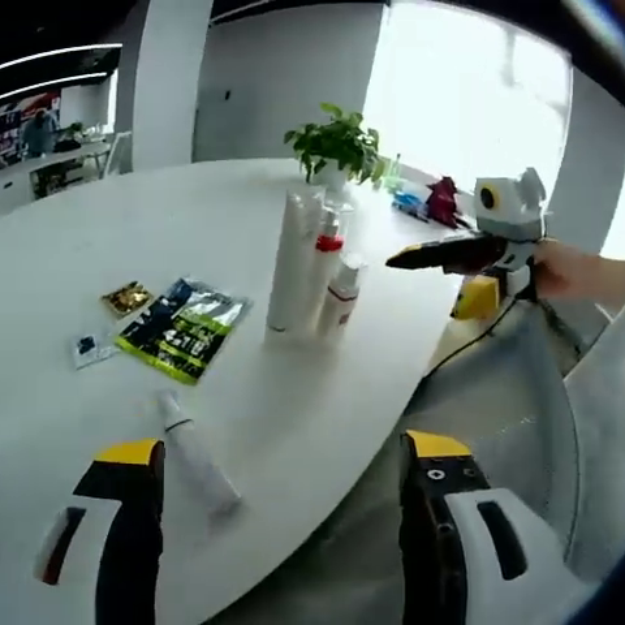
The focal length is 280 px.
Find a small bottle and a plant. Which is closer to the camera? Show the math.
Small bottle: at (341, 293), depth ≈ 28.2 cm
Plant: at (339, 139), depth ≈ 83.7 cm
Comparison: 28.2 < 83.7
Closer: small bottle
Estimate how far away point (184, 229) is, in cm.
54.7
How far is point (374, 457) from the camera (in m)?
0.234
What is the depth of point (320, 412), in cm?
27.1
